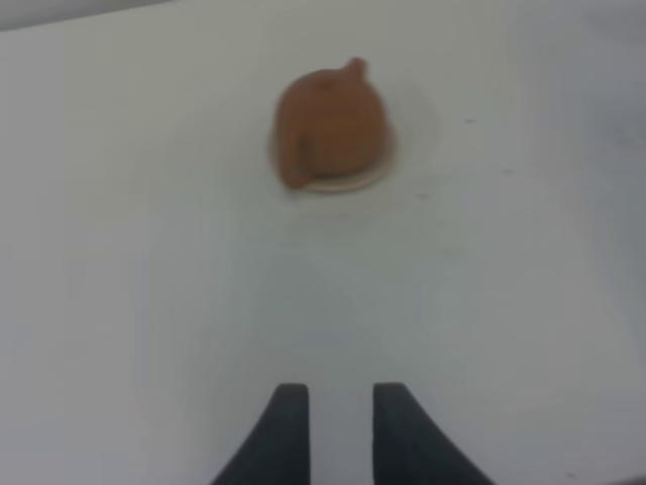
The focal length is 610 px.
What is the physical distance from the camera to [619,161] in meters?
0.461

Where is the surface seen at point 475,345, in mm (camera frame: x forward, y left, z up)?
(388, -98, -66)

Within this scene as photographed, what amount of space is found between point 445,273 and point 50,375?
27.4 centimetres

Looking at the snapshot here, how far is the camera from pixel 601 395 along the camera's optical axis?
362mm

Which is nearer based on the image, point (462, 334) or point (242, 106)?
point (462, 334)

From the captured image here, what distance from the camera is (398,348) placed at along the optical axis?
1.288ft

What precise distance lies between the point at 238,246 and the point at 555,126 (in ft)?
0.871

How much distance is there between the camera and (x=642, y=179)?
447 mm

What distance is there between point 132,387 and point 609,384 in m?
0.294

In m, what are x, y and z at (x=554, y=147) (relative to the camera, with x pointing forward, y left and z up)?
(0.476, -0.180, 0.072)

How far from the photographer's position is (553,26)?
55.8 cm

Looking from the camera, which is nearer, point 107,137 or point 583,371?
point 583,371

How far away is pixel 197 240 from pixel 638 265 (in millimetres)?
307

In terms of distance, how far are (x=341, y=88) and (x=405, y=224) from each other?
11.4cm

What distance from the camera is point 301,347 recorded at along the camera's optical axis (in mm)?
401

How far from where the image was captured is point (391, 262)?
0.431 m

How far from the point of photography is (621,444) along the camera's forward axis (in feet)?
1.134

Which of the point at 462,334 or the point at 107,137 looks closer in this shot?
the point at 462,334

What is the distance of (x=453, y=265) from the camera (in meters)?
0.423

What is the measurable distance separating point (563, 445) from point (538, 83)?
0.303m

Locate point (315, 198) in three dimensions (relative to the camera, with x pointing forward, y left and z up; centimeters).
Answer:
(47.2, 0.4, 3.2)
